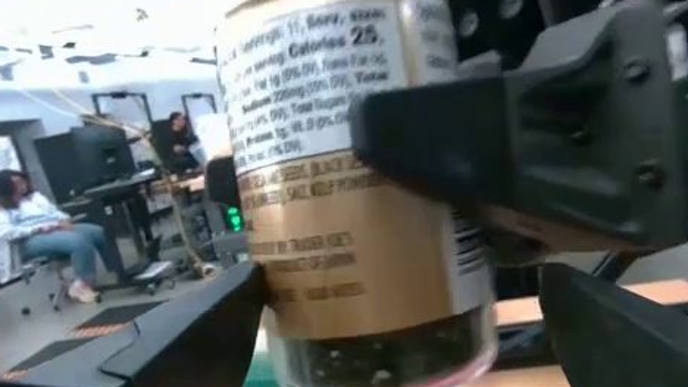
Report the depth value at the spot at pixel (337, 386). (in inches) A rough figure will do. 4 inches
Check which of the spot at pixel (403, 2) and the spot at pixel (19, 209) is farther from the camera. the spot at pixel (19, 209)
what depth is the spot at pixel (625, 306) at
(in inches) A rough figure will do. 3 inches
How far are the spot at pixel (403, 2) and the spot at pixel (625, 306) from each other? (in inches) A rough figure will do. 3 inches
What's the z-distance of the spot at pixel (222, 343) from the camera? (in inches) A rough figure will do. 3 inches
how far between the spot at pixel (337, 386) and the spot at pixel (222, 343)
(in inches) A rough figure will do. 1 inch
